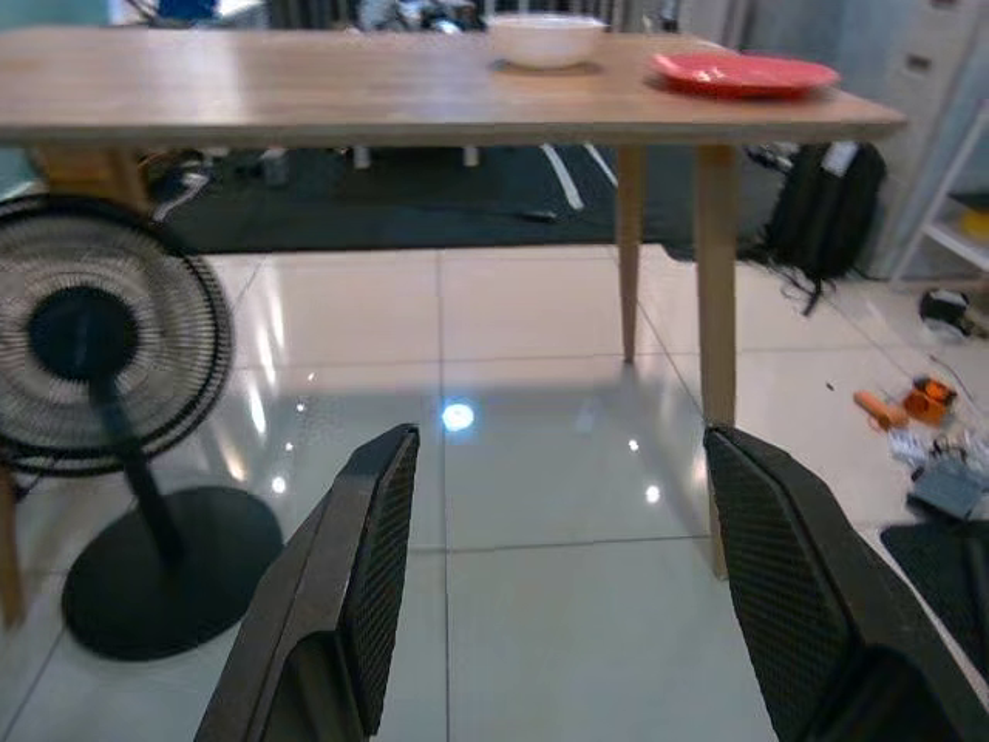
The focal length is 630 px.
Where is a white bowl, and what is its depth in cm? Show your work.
Location: (543, 40)
Edge pixels: (492, 41), (598, 41)
Apparent size = 598 − 492 = 106 px
Real size ≈ 13.0 cm
Distance from the camera = focal length × real size / apparent size = 630 × 13.0 / 106 = 77.3 cm
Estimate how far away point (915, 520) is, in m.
1.05
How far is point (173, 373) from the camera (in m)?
0.73
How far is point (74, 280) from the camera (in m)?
0.69
